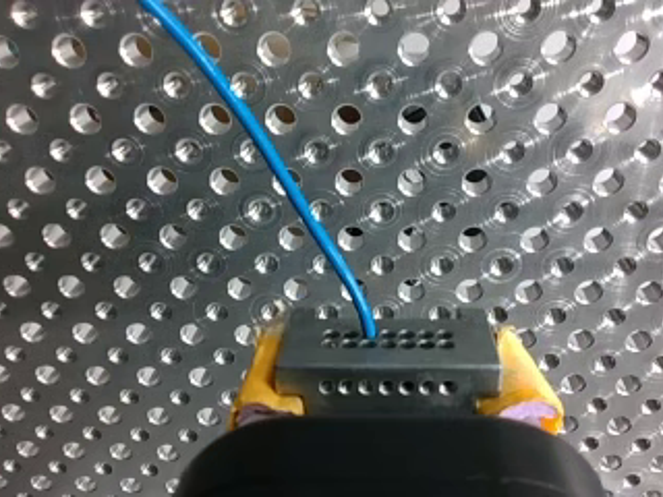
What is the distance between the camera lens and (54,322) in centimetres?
23.8

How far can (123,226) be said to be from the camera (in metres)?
0.22

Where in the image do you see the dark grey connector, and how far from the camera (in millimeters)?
(388, 359), 114 millimeters

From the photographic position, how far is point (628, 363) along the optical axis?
219mm

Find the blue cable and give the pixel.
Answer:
(278,172)

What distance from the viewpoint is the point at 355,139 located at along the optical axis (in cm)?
19.2

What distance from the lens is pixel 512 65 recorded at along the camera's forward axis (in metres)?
0.18

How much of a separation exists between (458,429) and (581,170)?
0.435 feet

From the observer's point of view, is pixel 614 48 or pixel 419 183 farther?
pixel 419 183

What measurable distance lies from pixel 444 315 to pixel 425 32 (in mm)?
96

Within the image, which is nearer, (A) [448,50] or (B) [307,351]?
(B) [307,351]

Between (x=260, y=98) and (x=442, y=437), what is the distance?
13.5cm

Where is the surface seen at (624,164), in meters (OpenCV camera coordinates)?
(0.089, -0.026, 0.186)

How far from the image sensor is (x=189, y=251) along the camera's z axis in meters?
0.22

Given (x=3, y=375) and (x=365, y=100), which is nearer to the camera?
(x=365, y=100)

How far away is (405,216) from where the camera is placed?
202mm

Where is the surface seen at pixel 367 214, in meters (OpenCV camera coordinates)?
(0.012, -0.011, 0.203)

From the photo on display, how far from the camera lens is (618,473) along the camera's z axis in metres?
0.24

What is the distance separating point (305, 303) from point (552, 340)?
3.52 inches
